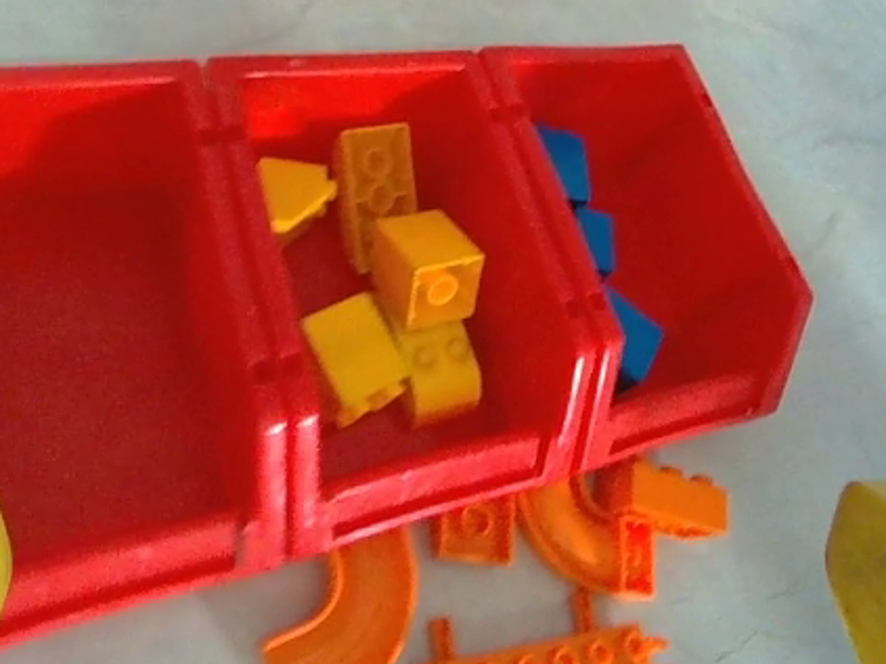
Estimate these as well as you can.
Q: A horizontal scan of the image sees the yellow brick seen at x=424, y=258 before the stray blue lego seen at x=568, y=149. At which edge, right or left, does the scan finish?
A: right
Q: If some code reports x(the yellow brick seen at x=424, y=258) < x(the stray blue lego seen at x=568, y=149) for this photo, which way across the image, left or right, does its x-axis run?
A: right
Q: If you cropped rows off the top of the photo one at a time, which of the yellow brick seen at x=424, y=258 or the stray blue lego seen at x=568, y=149 would disappear first?
A: the stray blue lego
